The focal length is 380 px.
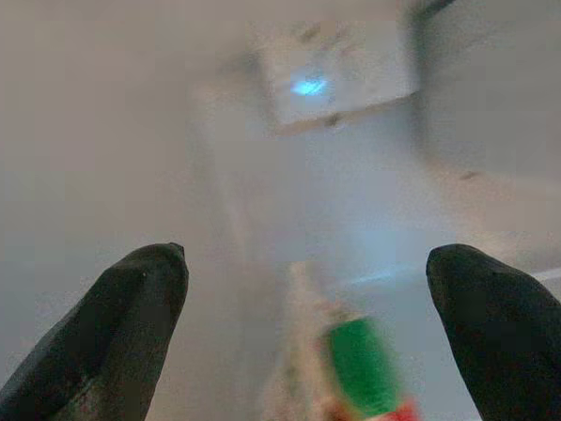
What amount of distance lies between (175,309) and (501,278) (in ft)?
0.240

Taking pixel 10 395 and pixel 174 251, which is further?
pixel 174 251

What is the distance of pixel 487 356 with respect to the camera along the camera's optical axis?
0.246 feet

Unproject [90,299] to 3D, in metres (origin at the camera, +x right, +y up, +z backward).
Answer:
(-0.036, -0.017, -0.071)

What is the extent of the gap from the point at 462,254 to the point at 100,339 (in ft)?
0.257

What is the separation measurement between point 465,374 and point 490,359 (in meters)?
0.012

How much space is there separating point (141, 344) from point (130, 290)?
0.010 m

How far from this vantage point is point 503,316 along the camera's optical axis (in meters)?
0.070

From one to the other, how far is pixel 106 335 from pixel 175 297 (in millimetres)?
31

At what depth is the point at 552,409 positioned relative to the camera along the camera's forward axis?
6.0 cm

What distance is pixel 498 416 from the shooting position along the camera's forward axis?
0.072m

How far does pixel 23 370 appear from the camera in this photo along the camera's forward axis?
5.9 cm

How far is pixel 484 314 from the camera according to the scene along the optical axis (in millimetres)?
75

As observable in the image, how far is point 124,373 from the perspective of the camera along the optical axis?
2.58 inches

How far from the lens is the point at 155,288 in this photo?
0.079m

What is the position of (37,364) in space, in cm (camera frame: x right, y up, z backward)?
(-3.9, -2.4, -6.0)

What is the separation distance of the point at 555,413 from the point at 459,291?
0.029 m

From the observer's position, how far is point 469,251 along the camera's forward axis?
9.1 centimetres

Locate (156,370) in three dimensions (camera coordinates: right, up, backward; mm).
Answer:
(-27, -35, -83)
